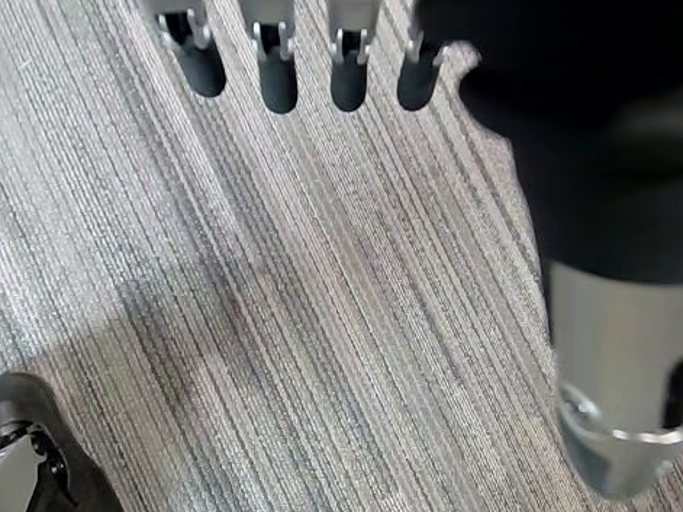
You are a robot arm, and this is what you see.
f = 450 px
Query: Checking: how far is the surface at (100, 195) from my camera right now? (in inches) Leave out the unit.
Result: 16.7
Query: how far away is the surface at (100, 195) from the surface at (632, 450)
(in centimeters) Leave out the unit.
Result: 44.8
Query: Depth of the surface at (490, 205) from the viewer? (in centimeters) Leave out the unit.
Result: 57.1
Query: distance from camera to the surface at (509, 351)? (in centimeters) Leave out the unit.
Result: 54.1
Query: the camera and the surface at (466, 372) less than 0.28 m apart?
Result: No.
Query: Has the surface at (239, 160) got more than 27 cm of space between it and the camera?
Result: Yes.
